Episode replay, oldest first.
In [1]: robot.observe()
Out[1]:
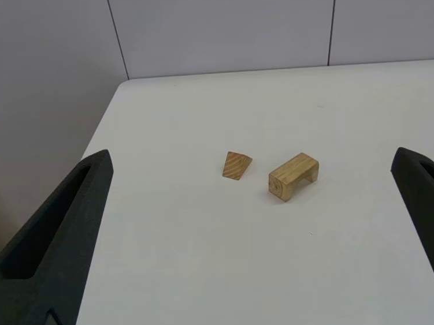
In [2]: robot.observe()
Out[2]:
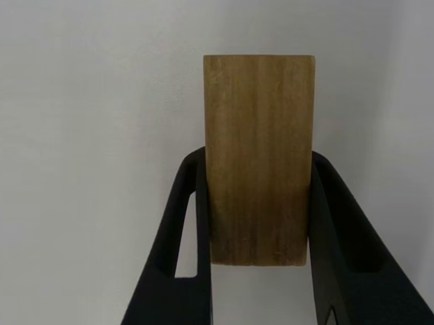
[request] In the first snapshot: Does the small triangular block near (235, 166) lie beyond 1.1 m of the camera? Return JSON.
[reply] {"estimate": false}
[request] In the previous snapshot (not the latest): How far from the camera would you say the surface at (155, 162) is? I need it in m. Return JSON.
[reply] {"estimate_m": 0.538}
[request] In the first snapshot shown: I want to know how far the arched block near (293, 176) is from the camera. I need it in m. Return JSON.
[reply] {"estimate_m": 0.441}
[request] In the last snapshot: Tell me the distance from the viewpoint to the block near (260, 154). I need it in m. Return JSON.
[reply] {"estimate_m": 0.101}
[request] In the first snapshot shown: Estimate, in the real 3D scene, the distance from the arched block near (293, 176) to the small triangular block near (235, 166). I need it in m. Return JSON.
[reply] {"estimate_m": 0.085}
